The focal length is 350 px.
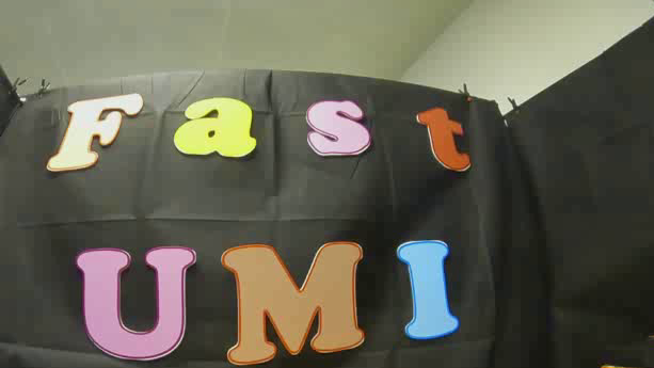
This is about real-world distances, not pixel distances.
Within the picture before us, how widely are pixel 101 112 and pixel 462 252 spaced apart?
1.123 m

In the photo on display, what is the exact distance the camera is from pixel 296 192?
0.823m

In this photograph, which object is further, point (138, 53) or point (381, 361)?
point (138, 53)

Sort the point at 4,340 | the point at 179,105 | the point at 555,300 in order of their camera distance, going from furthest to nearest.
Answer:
the point at 179,105 > the point at 555,300 > the point at 4,340

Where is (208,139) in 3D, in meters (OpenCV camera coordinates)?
(-0.310, -0.147, 0.866)

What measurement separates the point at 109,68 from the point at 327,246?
2.185 m

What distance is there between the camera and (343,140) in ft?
3.052

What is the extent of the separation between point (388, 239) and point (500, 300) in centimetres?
36.3

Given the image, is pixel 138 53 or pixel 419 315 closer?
pixel 419 315

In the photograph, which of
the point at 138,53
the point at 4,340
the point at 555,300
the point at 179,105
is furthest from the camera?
the point at 138,53

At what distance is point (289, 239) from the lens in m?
0.752

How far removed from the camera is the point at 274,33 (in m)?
1.942

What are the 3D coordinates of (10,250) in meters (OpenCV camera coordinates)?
(-0.790, 0.132, 0.557)

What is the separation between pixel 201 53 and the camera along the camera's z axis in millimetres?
1997

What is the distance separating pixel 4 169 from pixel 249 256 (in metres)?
0.812

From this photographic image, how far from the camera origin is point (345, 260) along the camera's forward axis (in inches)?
29.55

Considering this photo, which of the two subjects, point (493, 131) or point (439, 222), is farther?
point (493, 131)

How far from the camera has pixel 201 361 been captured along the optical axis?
57.7cm

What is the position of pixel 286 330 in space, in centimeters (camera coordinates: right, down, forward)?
(-8.1, 35.0, 64.9)

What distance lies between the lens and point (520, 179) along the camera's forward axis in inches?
38.48

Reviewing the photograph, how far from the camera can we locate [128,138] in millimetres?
817

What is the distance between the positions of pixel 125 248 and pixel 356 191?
1.896ft

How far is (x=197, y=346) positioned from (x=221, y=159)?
0.522 meters
